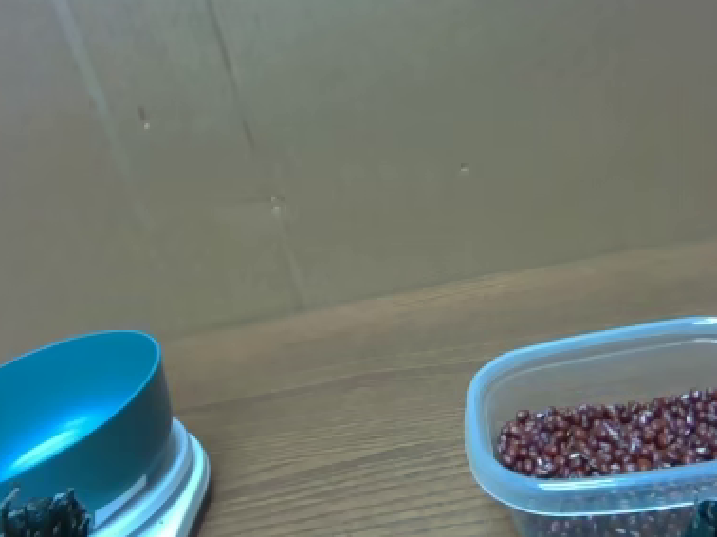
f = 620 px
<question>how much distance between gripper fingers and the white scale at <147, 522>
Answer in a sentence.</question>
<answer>From the fingertips, the distance to the white scale comes to 31.2 cm.</answer>
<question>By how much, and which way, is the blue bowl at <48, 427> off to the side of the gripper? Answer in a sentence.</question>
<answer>For the fingers to line up with the blue bowl, the hand should shift 24.2 cm to the left.</answer>
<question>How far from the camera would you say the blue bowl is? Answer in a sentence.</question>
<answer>The z-distance from the camera to the blue bowl is 43.3 cm.</answer>
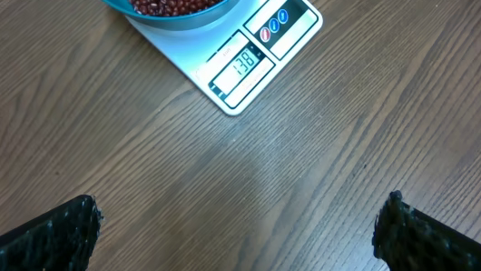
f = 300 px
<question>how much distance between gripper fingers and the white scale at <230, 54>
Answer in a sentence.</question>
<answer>From the fingertips, the distance to the white scale comes to 23.6 cm.</answer>
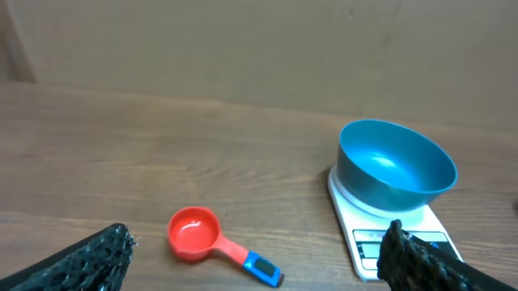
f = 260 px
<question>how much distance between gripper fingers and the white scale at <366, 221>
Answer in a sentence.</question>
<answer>From the fingertips, the distance to the white scale comes to 32.8 cm.</answer>
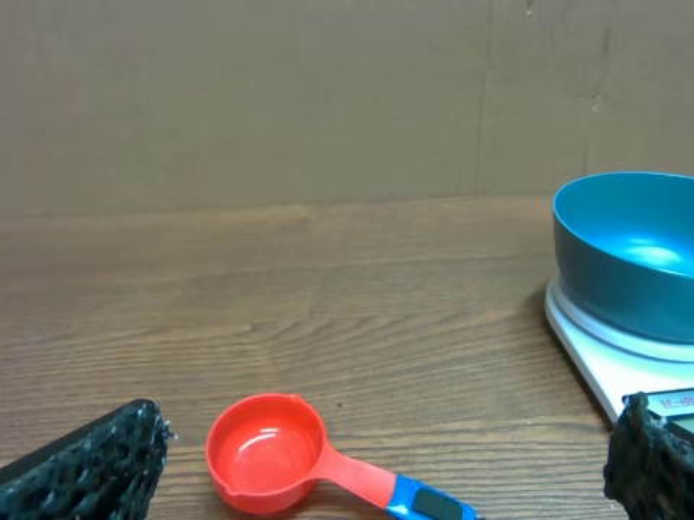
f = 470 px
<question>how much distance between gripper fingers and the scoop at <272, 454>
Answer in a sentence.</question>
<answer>From the fingertips, the distance to the scoop at <272, 454> comes to 20.2 cm.</answer>
